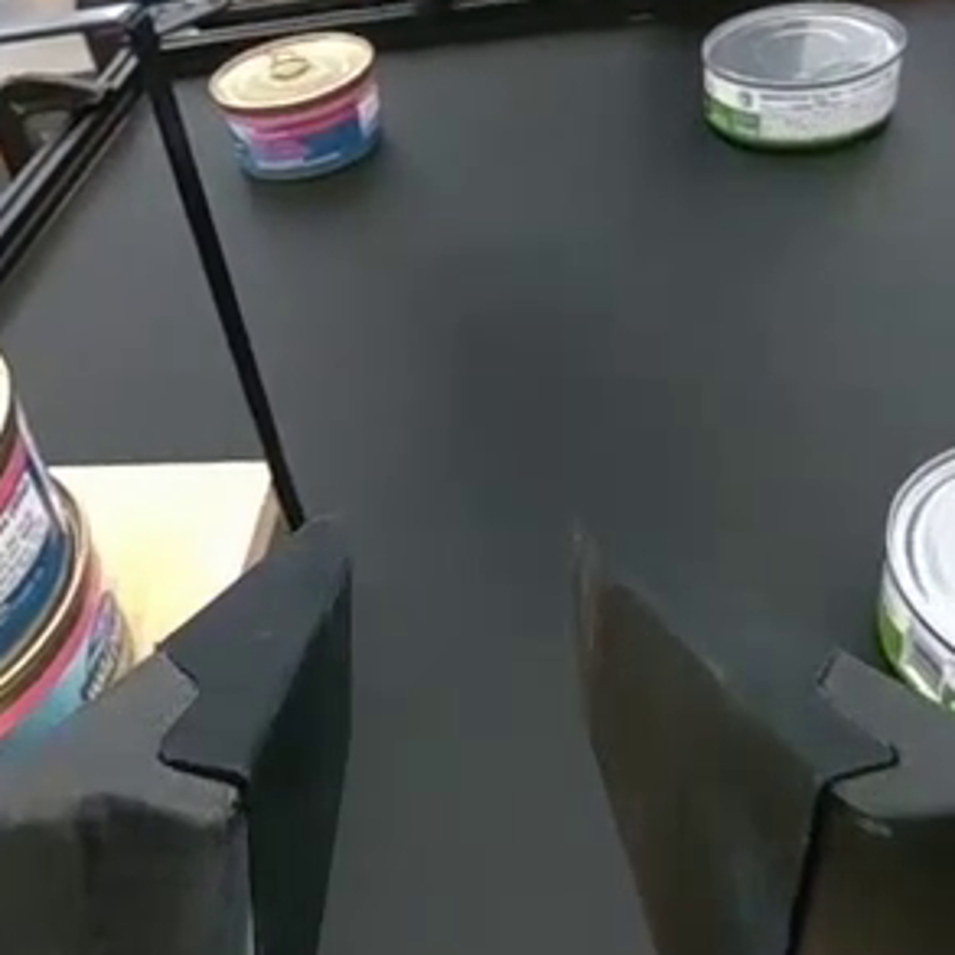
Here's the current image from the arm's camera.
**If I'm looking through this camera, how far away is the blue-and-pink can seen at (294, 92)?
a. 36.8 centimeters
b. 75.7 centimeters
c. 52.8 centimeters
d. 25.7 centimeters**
c

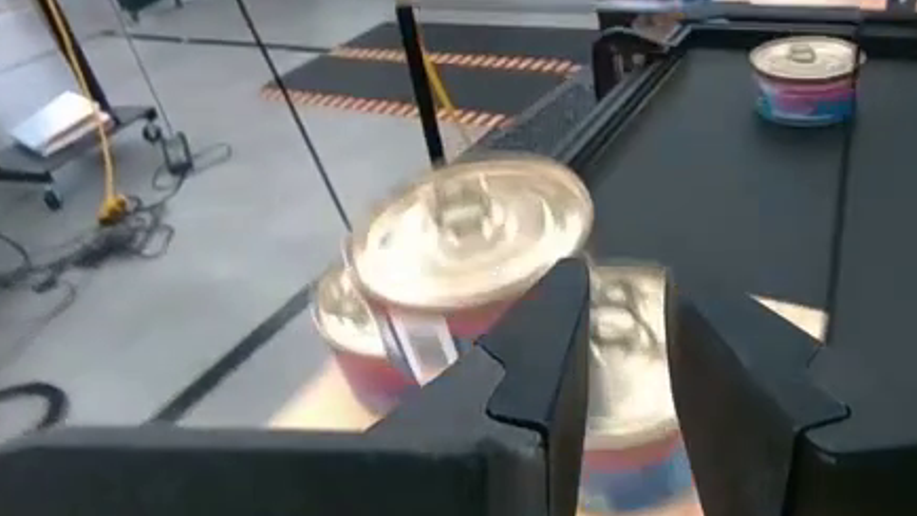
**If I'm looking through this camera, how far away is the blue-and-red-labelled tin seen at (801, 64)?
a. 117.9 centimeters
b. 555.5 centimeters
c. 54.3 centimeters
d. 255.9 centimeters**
c

